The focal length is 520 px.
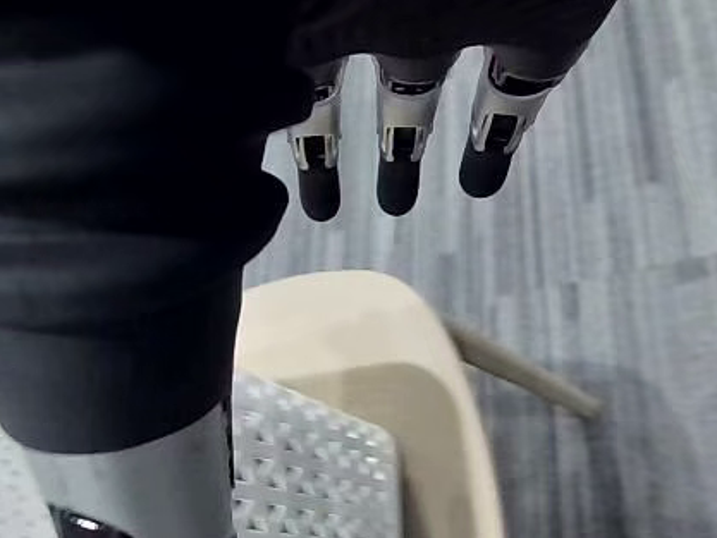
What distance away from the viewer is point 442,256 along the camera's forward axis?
78.7 centimetres

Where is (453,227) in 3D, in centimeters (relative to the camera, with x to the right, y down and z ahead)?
(14.2, -6.1, 79.7)

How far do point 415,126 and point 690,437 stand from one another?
527mm

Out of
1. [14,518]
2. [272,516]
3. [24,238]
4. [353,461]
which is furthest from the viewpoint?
[14,518]

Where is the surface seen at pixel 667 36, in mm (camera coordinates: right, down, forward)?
(400, -299, 715)

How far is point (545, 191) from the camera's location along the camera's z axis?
72.9 centimetres

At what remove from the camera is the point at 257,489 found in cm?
19.2

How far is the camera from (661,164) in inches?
25.68

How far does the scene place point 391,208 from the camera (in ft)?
0.621

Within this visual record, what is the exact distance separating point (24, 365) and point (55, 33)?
0.102 ft

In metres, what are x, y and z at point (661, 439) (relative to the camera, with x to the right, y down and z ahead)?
(0.311, 0.176, 0.539)

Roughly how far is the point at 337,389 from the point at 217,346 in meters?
0.239

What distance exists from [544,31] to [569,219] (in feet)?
2.164

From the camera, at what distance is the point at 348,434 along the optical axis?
24.5 cm

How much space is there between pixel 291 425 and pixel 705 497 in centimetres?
48.2

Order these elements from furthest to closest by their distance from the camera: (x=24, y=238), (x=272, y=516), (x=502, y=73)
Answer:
(x=272, y=516) → (x=502, y=73) → (x=24, y=238)

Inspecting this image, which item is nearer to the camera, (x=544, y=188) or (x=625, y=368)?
(x=625, y=368)

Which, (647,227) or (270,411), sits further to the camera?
(647,227)

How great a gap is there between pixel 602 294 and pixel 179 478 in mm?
648

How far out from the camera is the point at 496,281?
28.28 inches

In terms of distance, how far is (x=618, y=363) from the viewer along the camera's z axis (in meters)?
0.590

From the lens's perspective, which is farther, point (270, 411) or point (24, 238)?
point (270, 411)

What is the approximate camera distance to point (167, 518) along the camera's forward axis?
0.060 meters
